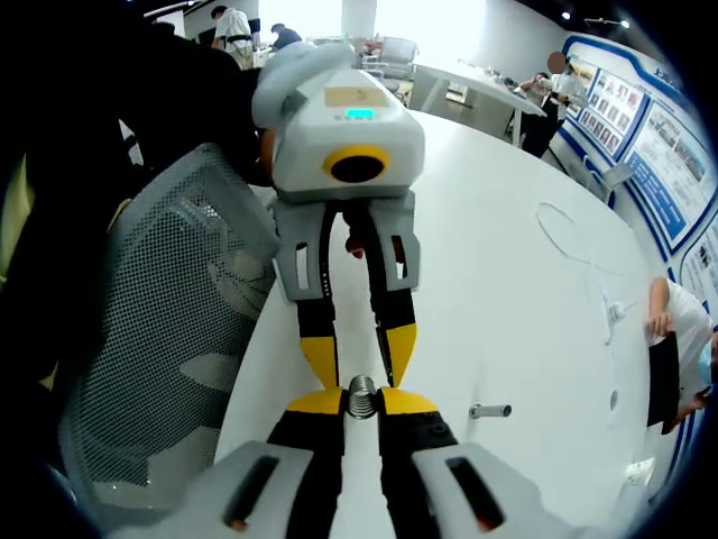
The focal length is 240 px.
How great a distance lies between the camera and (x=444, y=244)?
31.0cm

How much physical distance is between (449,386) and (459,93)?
4.554 metres

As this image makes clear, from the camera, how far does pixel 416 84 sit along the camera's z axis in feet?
6.038

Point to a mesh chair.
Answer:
(168, 313)

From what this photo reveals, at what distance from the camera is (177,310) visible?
182 mm

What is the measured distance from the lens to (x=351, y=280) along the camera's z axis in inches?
10.74

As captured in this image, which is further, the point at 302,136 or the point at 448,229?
the point at 448,229

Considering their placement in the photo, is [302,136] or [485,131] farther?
[485,131]

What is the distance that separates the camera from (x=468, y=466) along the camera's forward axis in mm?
45

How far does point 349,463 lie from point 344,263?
223 mm

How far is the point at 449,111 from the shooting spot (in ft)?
7.677

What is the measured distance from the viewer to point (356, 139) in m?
0.076

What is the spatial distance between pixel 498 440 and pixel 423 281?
0.713 feet

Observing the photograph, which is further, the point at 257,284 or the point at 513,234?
the point at 513,234

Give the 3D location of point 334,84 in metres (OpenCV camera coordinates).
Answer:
(-0.012, -0.082, 0.076)

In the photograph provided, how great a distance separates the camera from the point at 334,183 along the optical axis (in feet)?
0.358

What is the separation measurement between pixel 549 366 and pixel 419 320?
0.205 m

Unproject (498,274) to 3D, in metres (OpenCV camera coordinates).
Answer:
(0.190, -0.004, 0.293)
